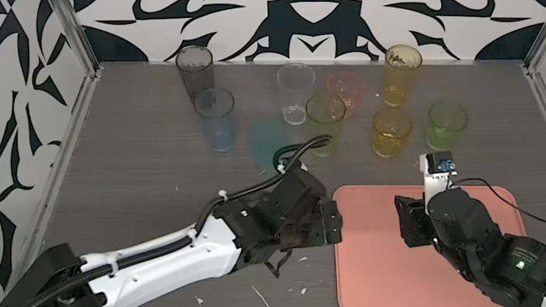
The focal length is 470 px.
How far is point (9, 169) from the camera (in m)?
0.947
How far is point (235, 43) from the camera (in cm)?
123.8
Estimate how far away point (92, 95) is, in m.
1.225
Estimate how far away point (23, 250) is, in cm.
96.1
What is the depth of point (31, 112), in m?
1.013
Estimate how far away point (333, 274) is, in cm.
87.2
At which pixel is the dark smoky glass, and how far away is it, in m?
(195, 64), 1.117 m
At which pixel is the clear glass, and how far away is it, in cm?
(295, 81), 103.1 cm
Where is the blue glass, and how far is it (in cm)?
(218, 113), 95.4 cm
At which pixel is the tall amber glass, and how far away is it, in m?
(399, 69), 1.046 m
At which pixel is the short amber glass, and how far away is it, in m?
(388, 139), 1.085 m
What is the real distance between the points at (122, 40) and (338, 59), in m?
0.580
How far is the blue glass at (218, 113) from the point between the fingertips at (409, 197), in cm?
41.0
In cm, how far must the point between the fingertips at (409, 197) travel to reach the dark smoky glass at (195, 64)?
59.5
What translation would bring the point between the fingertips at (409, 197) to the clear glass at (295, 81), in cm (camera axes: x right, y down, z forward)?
-19.4, -21.4, 22.7
